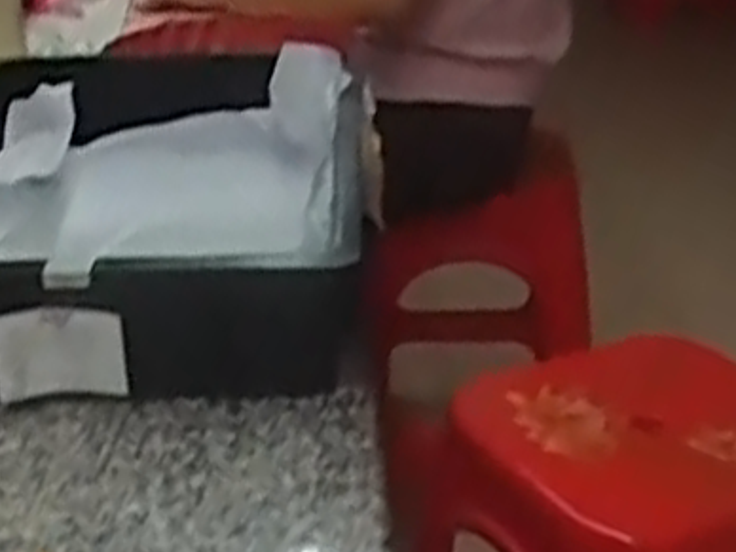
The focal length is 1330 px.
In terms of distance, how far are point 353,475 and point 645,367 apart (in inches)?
30.08

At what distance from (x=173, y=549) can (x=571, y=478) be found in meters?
0.621

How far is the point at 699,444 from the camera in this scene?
45.39 inches

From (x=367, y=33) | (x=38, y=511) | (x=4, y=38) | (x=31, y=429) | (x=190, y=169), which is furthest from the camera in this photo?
(x=367, y=33)

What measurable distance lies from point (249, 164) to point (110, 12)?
633 millimetres

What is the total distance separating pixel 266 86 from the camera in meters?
1.061

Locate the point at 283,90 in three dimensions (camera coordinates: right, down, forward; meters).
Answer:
(-0.066, -0.145, 1.043)

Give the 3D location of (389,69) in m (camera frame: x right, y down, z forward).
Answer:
(0.026, -0.251, 1.626)

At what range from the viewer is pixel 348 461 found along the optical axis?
0.684 m

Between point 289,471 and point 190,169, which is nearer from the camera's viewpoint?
point 289,471

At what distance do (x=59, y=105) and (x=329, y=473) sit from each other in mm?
464

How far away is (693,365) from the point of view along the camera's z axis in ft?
4.386

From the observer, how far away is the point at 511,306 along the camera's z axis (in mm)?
2097

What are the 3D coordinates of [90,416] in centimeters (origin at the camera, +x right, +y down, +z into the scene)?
(-15.4, 7.8, 73.3)

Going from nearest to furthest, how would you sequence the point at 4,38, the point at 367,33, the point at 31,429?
the point at 31,429 → the point at 4,38 → the point at 367,33

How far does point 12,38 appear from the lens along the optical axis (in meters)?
1.188

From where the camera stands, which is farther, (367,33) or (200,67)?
(367,33)

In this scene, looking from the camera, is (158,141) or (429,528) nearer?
(158,141)

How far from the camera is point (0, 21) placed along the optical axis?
1.176 metres

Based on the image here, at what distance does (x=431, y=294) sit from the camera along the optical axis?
7.082 feet

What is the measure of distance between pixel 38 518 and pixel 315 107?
454 mm

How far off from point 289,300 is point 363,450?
9.2 cm

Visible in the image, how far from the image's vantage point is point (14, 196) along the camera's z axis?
0.959 metres
